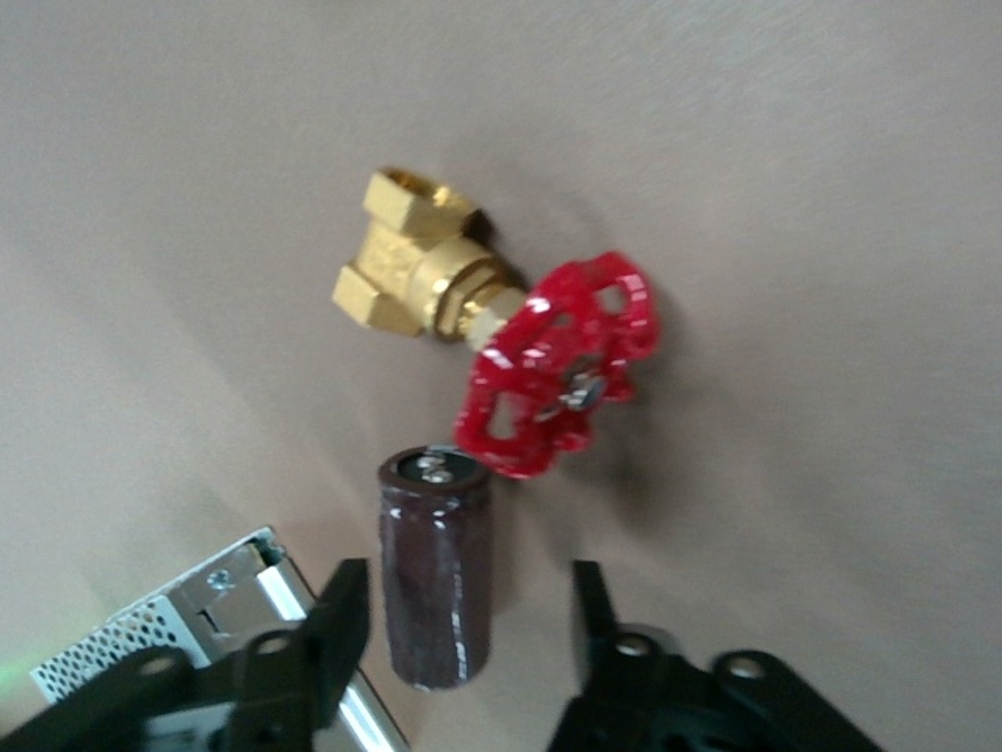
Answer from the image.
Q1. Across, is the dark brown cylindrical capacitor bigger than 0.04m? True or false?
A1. False.

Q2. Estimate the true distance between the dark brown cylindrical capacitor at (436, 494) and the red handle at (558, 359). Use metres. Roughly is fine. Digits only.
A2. 0.06

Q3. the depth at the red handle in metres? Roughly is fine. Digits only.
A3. 0.11

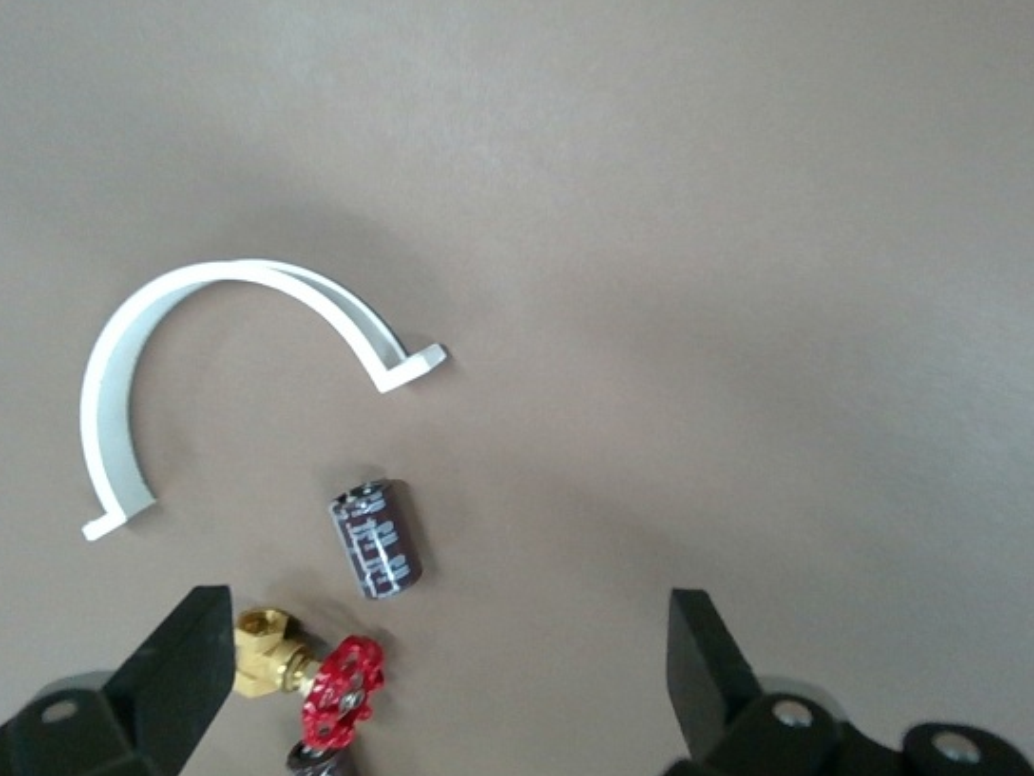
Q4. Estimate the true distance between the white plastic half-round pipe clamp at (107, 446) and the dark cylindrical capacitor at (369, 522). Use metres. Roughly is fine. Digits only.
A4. 0.14

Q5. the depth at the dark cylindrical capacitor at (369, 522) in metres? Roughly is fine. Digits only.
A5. 0.33

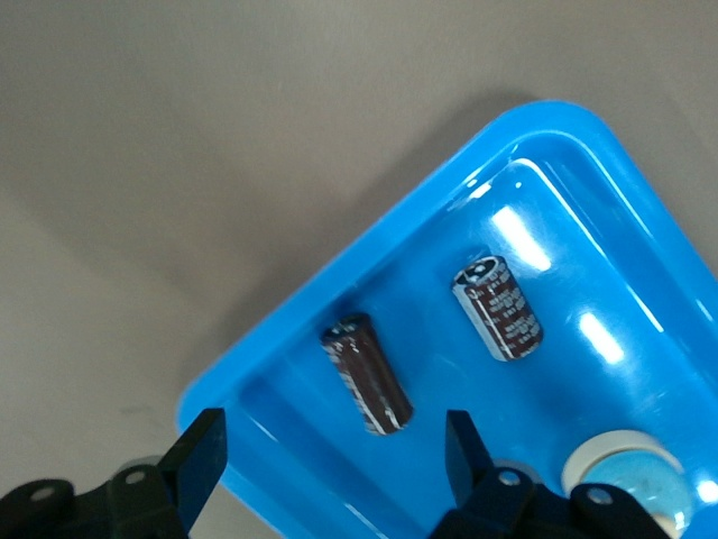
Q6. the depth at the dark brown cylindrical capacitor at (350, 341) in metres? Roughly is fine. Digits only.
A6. 0.22

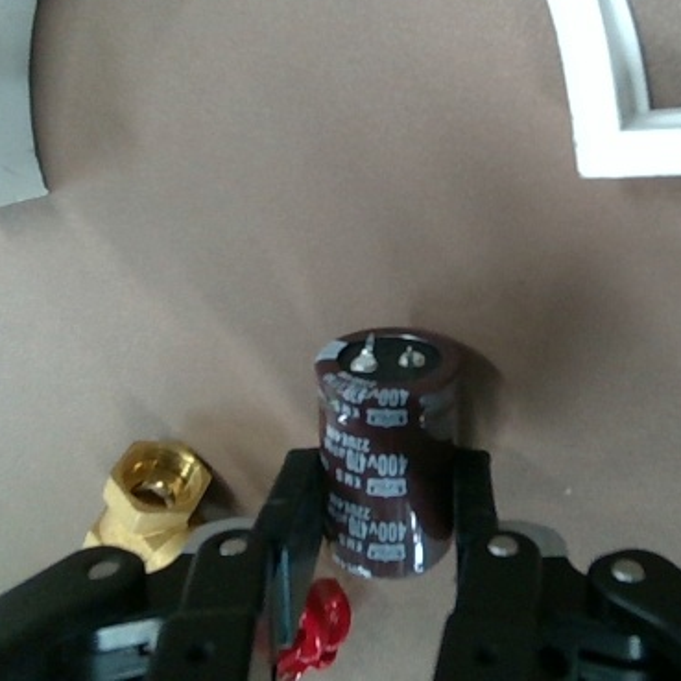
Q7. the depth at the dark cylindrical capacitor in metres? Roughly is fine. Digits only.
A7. 0.14

